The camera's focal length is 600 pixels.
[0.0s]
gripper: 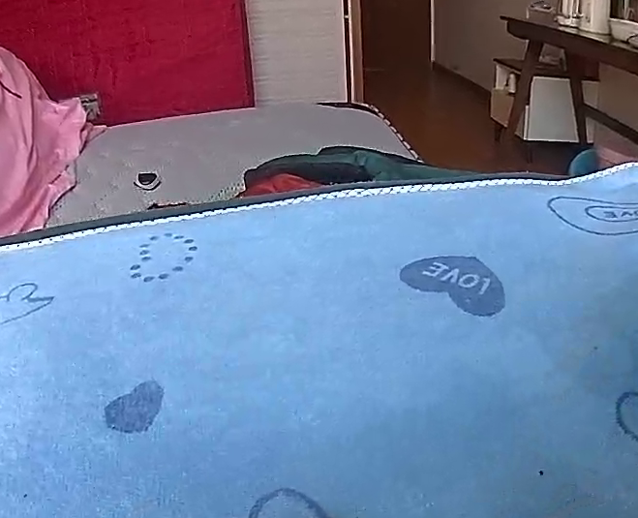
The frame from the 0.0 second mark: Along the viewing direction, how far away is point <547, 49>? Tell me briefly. 106.6 in, roughly.
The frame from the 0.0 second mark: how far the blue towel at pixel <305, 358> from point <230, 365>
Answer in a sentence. It comes to 1.6 in.
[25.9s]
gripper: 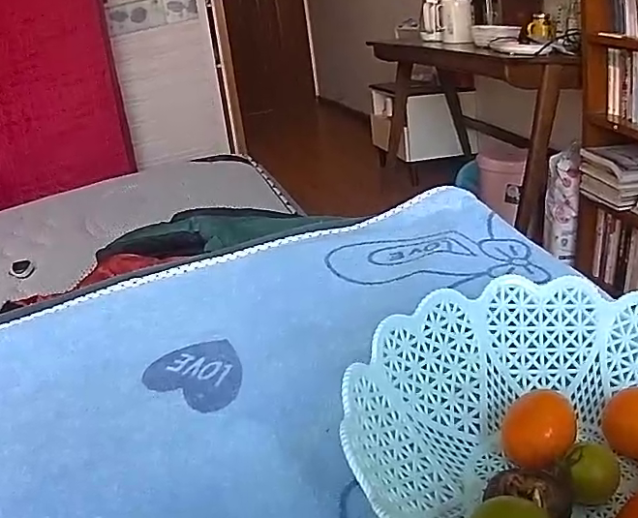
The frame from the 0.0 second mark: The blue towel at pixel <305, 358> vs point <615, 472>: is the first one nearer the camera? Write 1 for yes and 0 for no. 0
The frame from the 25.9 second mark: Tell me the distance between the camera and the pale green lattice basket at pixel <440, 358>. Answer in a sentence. I'd say 11.7 in.
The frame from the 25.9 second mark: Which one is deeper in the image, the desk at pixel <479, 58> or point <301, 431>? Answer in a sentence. The desk at pixel <479, 58> is more distant.
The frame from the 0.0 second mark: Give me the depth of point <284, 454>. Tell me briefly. 10.3 in from the camera.
